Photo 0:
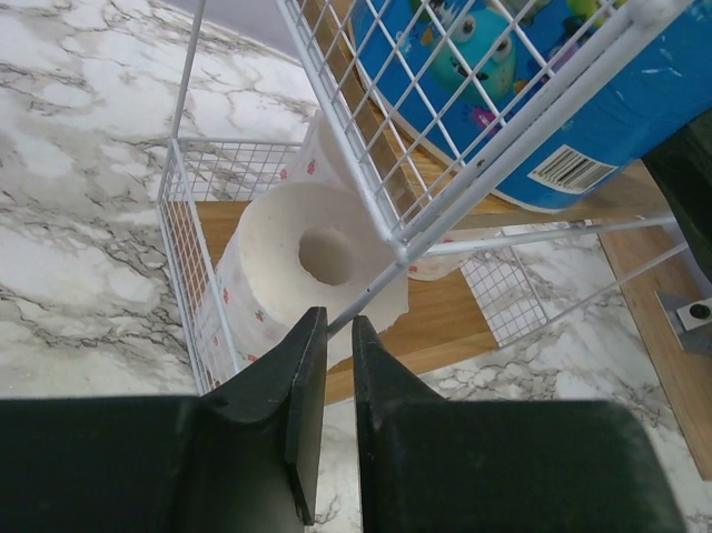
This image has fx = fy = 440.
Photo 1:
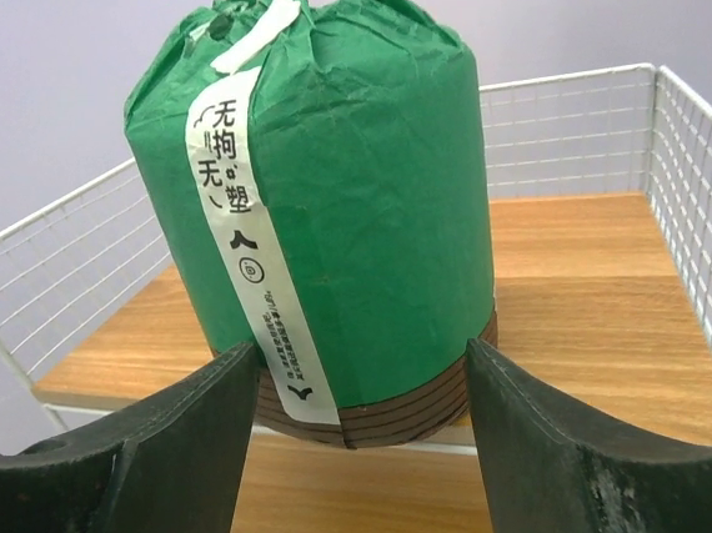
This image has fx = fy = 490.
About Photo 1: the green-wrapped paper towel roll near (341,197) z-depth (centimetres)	11.3
